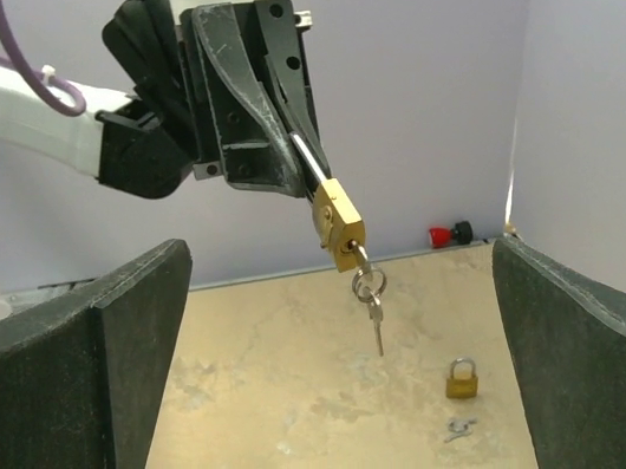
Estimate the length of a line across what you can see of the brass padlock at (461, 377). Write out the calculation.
Real span ≈ 4.9 cm
Edges: (461, 358), (461, 398)
Apparent span = 398 − 358 = 40 px
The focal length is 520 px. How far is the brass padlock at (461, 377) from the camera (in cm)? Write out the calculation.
Depth = focal length × real span ÷ apparent span = 520 × 4.9 ÷ 40 = 63.7 cm
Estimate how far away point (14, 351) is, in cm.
7.1
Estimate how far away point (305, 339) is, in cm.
72.0
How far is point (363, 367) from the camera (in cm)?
66.7
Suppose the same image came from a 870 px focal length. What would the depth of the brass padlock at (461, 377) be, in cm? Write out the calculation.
Depth = focal length × real span ÷ apparent span = 870 × 4.9 ÷ 40 = 106.6 cm
